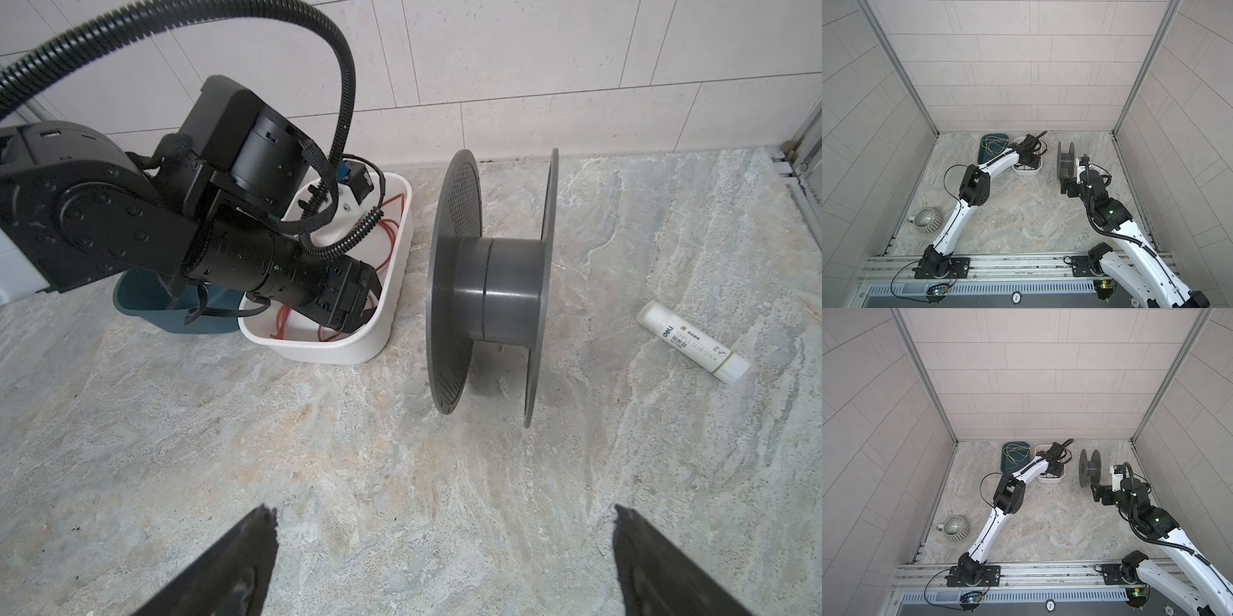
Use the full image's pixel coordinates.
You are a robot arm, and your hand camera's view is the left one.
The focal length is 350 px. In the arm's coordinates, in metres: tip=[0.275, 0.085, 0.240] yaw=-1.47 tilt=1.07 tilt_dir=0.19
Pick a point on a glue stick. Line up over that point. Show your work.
Glue stick: pixel (695, 342)
Going straight down, the gripper lands at: (483, 563)
Offset right in the image ≈ 0.211 m
Offset up in the image ≈ 0.160 m
Image right, in the arm's axes = (cos(yaw), sin(yaw)) = (cos(-1.47), sin(-1.47)) = (0.101, -0.995)
Image up, in the arm's axes = (-sin(yaw), cos(yaw)) = (0.995, 0.101)
Move = offset right * image right + offset up * image up = 0.211 * (0.101, -0.995) + 0.160 * (0.995, 0.101) = (0.181, -0.194) m
Target = tip + move = (0.275, 0.085) + (0.181, -0.194) = (0.456, -0.109) m
Length of the move = sqrt(0.181^2 + (-0.194)^2) = 0.265 m
Already lined up (within 0.02 m)? 0.265 >= 0.02, so no
